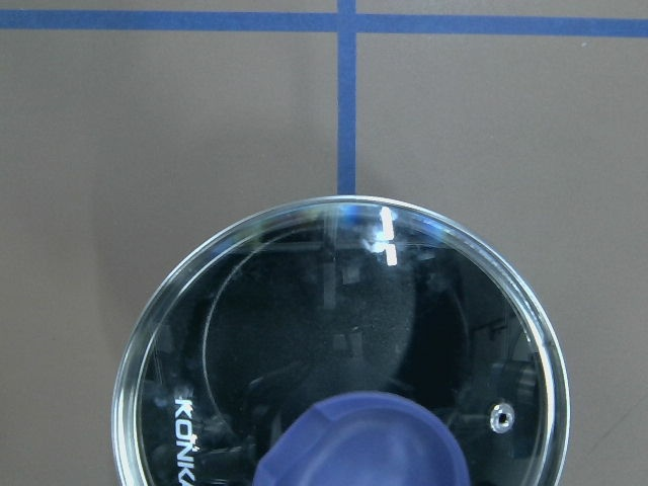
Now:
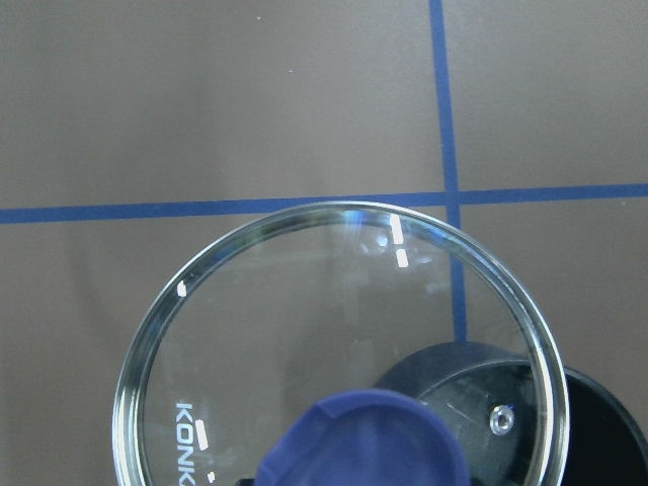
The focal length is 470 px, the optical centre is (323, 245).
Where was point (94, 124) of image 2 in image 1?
out of view
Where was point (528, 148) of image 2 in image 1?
out of view
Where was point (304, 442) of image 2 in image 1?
moved
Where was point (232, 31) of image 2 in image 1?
out of view
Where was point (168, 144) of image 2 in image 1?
out of view
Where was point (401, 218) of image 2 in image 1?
moved
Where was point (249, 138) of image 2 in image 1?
out of view
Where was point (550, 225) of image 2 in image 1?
[479, 68]
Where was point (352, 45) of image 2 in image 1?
out of view
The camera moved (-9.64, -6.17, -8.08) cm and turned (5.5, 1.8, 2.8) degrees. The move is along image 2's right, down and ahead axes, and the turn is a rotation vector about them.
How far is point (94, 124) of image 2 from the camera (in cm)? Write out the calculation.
Same point in image 1: out of view, so can't triangulate
Depth ~ 33.0 cm
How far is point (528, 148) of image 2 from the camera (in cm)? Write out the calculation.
Same point in image 1: out of view, so can't triangulate
Depth ~ 35.3 cm
